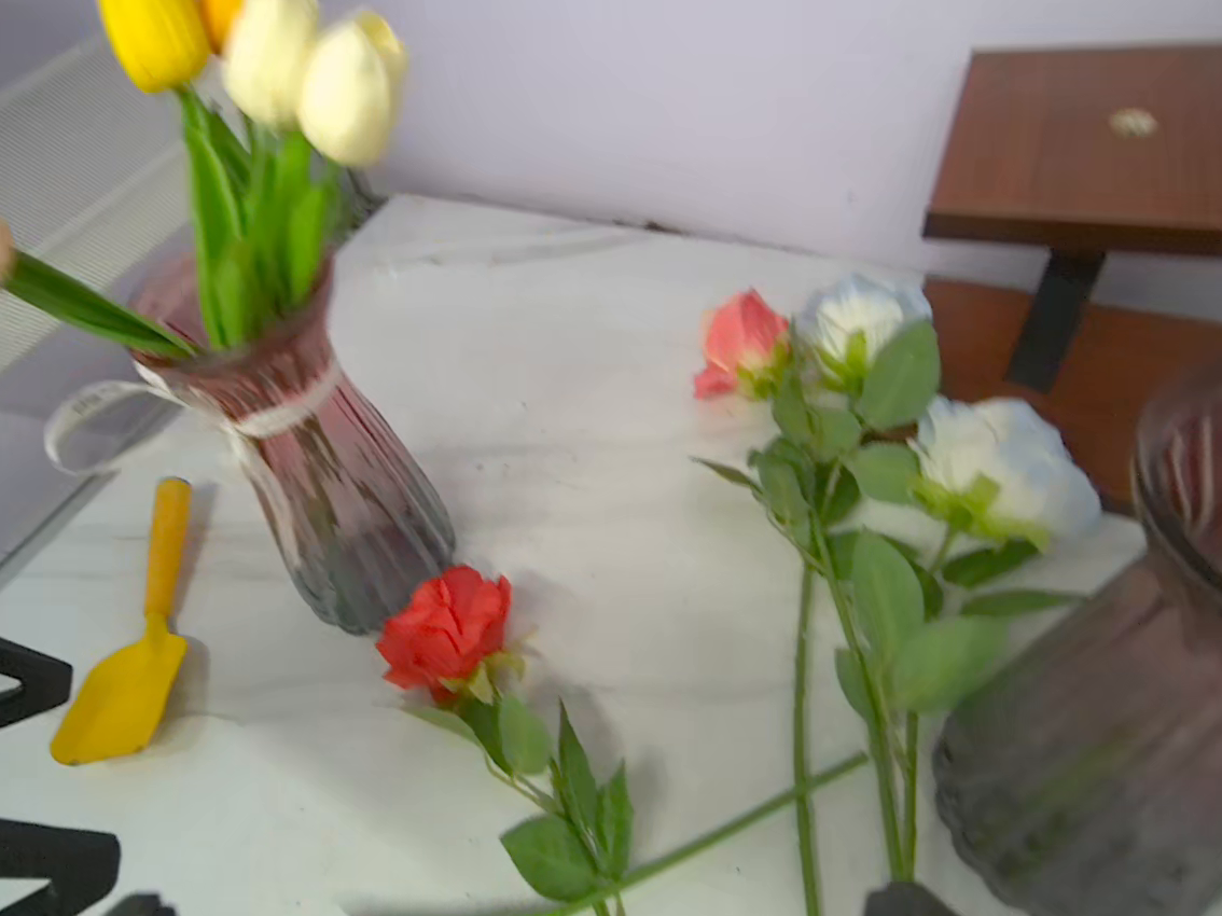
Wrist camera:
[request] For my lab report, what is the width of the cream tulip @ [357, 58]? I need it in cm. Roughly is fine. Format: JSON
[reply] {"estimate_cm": 3}
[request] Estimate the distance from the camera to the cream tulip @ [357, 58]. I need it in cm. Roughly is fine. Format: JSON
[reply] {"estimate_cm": 23}
